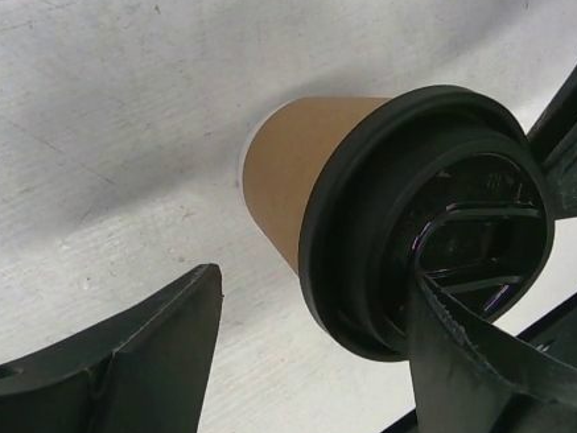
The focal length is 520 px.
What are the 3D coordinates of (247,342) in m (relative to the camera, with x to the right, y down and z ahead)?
(-0.020, 0.062, 0.256)

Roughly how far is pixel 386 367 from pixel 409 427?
2.54 inches

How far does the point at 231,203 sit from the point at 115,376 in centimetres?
15.0

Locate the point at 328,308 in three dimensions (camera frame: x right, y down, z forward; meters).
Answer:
(0.011, 0.026, 0.148)

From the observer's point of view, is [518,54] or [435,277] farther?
[518,54]

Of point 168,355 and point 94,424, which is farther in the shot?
point 168,355

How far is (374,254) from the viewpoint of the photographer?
0.436ft

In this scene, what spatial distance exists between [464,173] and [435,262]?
0.088 ft

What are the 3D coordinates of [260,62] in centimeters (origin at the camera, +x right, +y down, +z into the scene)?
(-1.1, -6.3, 21.5)

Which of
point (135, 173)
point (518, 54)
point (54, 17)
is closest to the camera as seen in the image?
point (54, 17)

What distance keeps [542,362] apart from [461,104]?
8.6 centimetres

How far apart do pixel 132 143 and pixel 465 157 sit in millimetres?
126

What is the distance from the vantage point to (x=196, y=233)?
22.6 cm

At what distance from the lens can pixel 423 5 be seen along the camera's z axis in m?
0.241

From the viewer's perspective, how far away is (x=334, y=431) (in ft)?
1.001

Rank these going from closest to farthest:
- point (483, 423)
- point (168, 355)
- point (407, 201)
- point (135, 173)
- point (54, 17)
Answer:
point (483, 423) < point (168, 355) < point (407, 201) < point (54, 17) < point (135, 173)

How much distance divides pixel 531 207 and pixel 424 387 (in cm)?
7.1

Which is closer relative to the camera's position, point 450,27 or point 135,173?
point 135,173

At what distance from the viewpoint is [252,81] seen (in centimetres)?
21.6

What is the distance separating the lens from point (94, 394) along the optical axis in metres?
0.075

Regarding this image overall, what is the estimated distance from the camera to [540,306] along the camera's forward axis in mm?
364

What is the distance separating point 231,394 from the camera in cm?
26.1

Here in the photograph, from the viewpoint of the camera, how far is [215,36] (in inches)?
8.02
